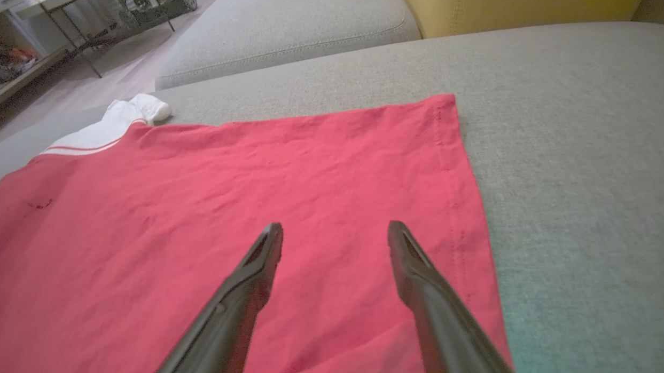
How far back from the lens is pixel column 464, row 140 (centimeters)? 18.5 cm or so.
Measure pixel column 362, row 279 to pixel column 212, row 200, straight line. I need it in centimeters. They're about 11.5 cm apart.
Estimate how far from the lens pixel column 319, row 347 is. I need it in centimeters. Maybe 11.8 cm.
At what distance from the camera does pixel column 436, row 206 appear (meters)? It's 0.151 m away.
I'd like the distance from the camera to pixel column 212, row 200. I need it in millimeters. About 180 mm from the camera.
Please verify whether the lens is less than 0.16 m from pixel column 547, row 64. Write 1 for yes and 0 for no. 0
